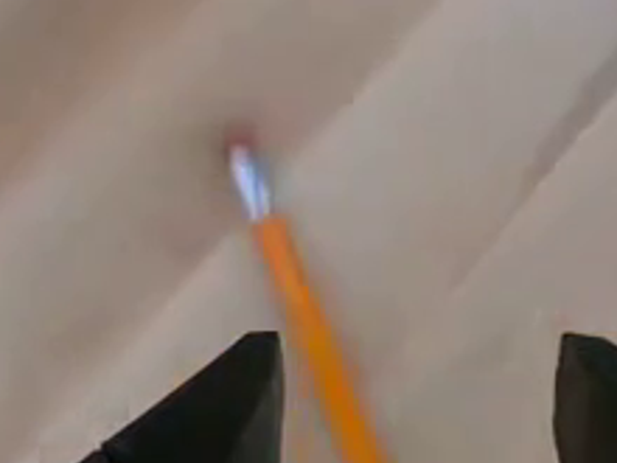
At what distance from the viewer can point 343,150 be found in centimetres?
21.9

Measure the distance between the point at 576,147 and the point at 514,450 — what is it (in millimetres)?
75

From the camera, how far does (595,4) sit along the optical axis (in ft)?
0.751

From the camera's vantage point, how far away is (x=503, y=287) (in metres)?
0.215

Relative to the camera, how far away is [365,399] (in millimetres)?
209

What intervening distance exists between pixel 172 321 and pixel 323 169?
1.97 inches

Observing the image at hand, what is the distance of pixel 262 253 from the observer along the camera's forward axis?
21.4 cm

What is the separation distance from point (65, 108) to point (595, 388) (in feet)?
0.524

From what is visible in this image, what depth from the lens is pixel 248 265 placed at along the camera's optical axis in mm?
213

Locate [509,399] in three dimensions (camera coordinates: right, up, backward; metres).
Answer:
(0.047, -0.039, -0.211)

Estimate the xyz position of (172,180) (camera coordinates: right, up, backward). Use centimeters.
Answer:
(-3.2, 1.2, -21.6)

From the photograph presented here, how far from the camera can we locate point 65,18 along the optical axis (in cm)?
22.2

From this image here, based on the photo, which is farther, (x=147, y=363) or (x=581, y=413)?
(x=147, y=363)

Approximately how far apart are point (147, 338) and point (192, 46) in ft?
0.231

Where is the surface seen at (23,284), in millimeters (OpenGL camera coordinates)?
(-64, -12, -211)

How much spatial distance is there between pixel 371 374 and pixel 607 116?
0.284 feet

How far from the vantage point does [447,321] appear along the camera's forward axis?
21.3 cm

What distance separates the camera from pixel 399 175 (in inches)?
8.61

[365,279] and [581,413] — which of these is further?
[365,279]
